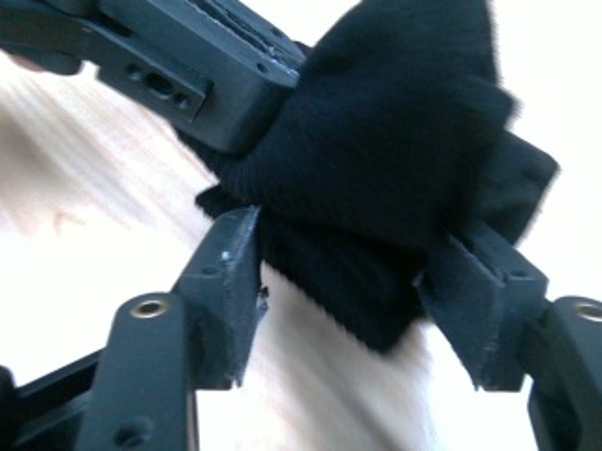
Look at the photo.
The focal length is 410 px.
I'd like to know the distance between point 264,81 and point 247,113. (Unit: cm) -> 0.7 centimeters
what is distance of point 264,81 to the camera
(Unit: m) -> 0.076 meters
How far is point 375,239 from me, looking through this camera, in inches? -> 3.6 inches
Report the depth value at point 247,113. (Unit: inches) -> 3.1 inches
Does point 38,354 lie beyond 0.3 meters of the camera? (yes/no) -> No
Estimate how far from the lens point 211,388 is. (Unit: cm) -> 7.7 centimeters
